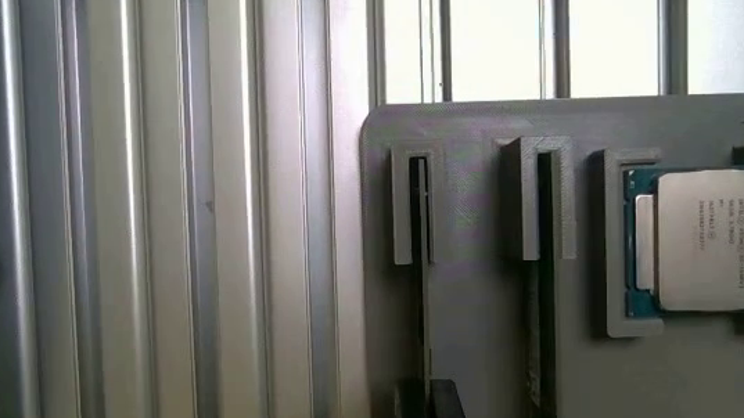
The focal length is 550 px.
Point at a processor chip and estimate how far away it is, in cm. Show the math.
Location: (719, 216)
Opposite edges: (719, 170), (719, 310)
Size in the image = 310 - 170 = 140 px
Physical size ≈ 4.2 cm
Distance = focal length × physical size / size in the image = 550 × 4.2 / 140 = 16.5 cm
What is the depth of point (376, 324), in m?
0.179
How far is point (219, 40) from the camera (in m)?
0.183
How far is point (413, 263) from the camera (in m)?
0.162
